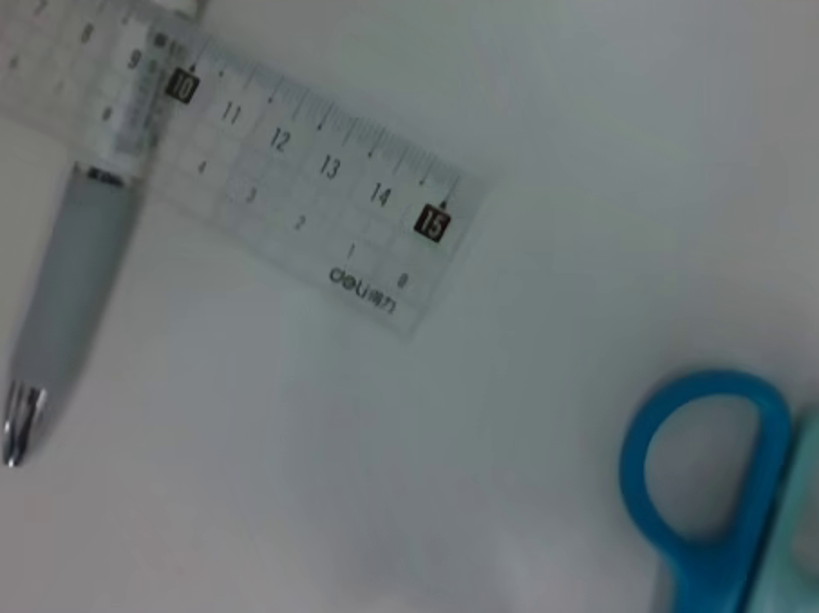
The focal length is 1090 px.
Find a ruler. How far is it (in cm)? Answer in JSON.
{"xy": [295, 176], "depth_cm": 19.5}
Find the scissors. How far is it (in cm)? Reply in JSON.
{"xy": [740, 583], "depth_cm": 18.7}
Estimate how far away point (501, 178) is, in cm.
19.4
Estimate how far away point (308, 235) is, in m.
0.195
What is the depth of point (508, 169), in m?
0.194
